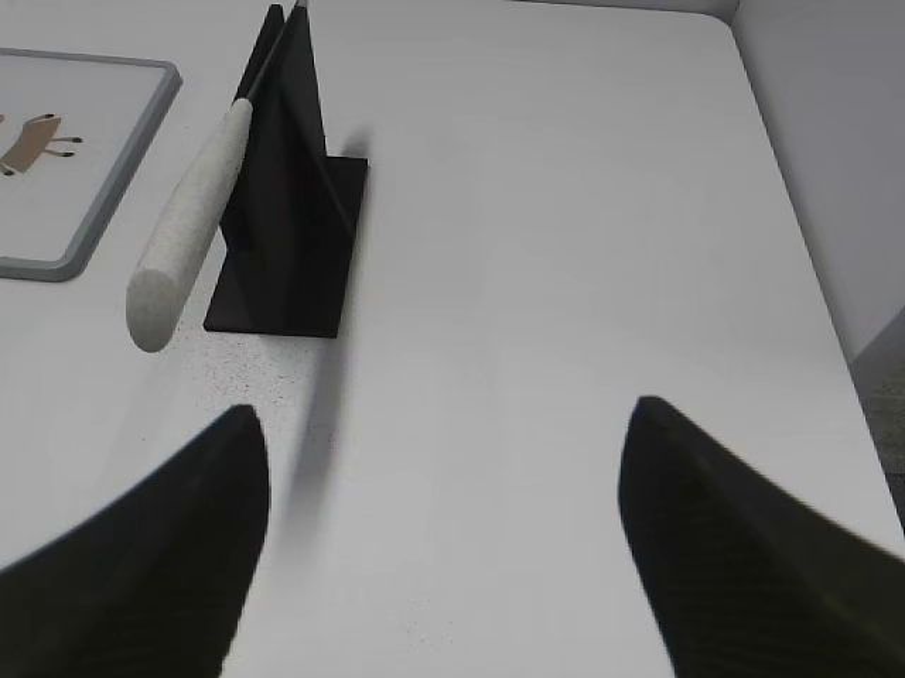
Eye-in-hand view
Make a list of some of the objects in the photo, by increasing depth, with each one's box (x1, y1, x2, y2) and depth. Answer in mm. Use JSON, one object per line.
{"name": "black metal stand", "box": [204, 6, 368, 338], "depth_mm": 400}
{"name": "gray-rimmed white tray", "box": [0, 48, 181, 281], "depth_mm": 508}

